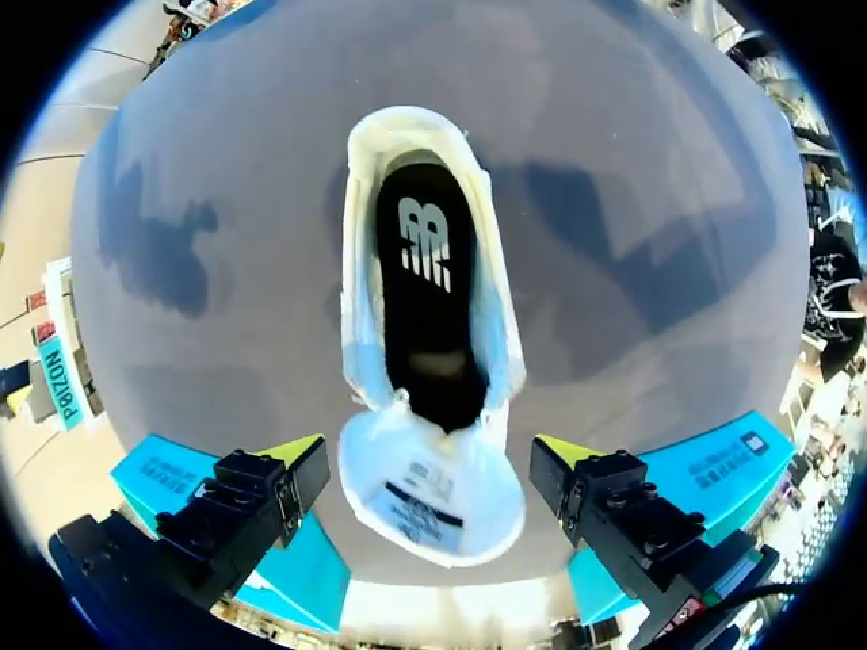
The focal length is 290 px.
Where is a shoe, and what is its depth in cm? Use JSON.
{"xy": [428, 325], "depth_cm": 18.6}
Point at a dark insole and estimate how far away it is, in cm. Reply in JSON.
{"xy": [426, 233], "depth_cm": 16.3}
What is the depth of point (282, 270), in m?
0.22
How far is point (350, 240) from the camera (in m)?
0.13
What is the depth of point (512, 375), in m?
0.12
